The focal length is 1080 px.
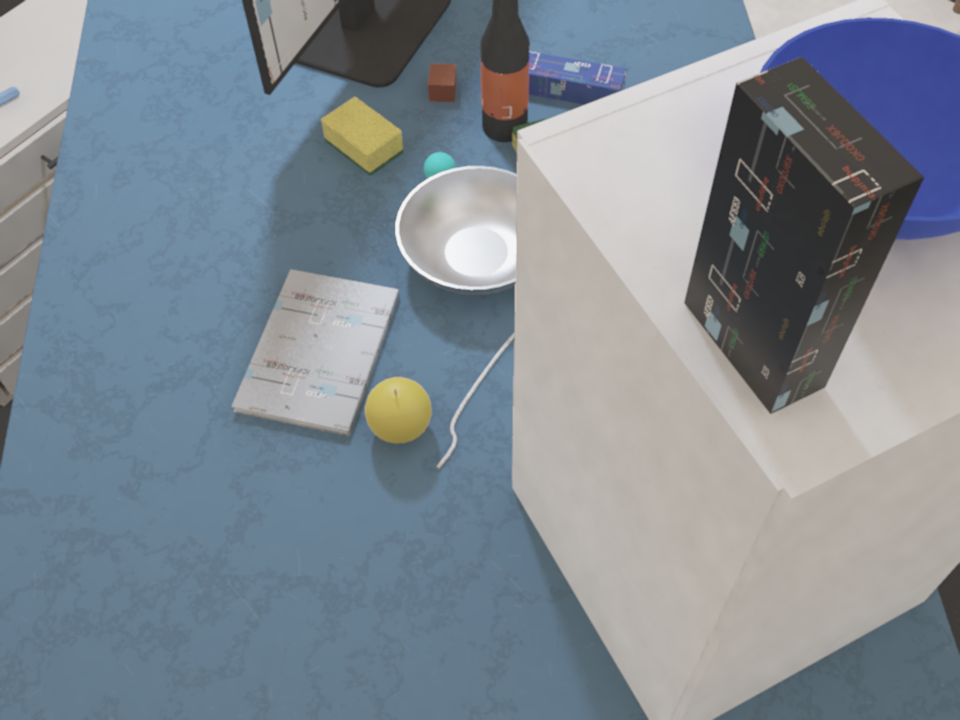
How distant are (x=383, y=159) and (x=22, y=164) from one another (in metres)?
0.890

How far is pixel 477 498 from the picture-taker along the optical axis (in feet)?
3.693

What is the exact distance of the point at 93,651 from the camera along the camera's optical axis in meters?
1.043

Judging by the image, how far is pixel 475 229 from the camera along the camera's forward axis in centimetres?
132.1

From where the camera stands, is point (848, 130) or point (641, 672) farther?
point (641, 672)

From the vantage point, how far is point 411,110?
4.733 ft

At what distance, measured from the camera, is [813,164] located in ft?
1.522

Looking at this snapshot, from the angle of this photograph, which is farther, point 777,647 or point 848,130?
point 777,647

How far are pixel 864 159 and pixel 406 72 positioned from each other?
1098 millimetres

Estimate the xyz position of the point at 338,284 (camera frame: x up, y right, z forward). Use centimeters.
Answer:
(8.9, -16.6, 126.9)

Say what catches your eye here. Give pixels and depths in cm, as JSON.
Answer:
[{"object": "sponge", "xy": [362, 136], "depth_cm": 136.2}, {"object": "block", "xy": [442, 83], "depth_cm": 142.8}]

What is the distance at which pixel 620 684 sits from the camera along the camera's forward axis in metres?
1.016

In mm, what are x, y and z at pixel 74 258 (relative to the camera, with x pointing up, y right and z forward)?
(123, -493, 1312)

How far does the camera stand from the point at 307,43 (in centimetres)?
137.6

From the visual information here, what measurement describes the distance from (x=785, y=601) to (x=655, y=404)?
19.0 cm

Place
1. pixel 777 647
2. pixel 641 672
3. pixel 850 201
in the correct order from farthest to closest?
1. pixel 641 672
2. pixel 777 647
3. pixel 850 201

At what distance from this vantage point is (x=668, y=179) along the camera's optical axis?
68.8 cm

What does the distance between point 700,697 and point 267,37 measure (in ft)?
2.896
